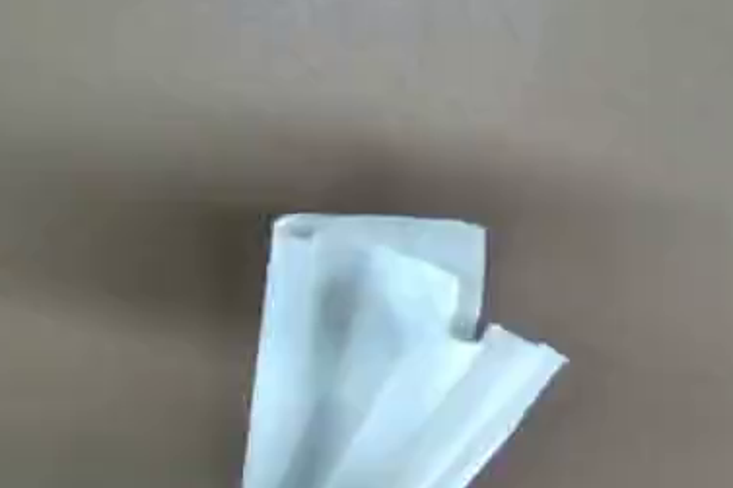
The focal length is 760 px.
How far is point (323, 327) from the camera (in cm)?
14.7
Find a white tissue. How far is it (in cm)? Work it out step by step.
Position in the image: (382, 407)
Opposite edges: (251, 418), (496, 448)
Apparent size = √((496 - 251)² + (448 - 418)²) = 247 px
Physical size ≈ 4.9 cm
Depth = focal length × physical size / apparent size = 760 × 4.9 / 247 = 15.1 cm
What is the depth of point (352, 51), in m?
0.138
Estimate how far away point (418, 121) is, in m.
0.143
